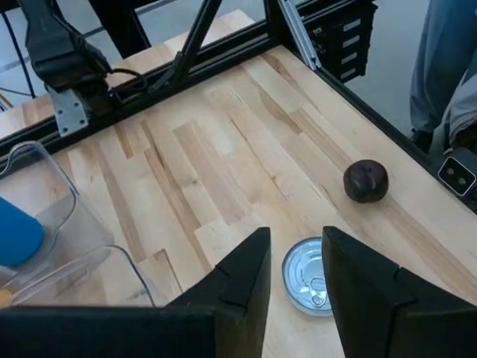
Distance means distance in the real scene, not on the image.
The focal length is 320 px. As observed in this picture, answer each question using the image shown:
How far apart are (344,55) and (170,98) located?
415 millimetres

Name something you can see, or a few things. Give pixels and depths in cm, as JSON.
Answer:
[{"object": "silver can", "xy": [312, 289], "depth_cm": 34.2}]

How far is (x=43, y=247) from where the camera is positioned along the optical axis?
0.482 meters

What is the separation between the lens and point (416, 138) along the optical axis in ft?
4.441

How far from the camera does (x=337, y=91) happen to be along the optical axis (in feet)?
1.771

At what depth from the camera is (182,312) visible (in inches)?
1.41

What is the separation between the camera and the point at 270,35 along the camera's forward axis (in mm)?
638

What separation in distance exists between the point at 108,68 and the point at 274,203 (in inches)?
14.12

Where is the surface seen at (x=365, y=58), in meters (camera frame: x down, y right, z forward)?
(-0.298, 0.313, 0.768)

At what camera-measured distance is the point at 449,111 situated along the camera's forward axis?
829mm

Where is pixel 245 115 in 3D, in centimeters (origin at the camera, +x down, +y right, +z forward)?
(-10.9, 1.4, 55.1)

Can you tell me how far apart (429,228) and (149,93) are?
505mm

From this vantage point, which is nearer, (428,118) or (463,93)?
(463,93)

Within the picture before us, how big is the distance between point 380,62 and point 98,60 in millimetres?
1557

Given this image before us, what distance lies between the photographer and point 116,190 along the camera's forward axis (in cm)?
51.4

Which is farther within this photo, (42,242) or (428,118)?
(428,118)

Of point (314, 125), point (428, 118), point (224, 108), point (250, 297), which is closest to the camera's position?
point (250, 297)

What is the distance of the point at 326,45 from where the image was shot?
696mm
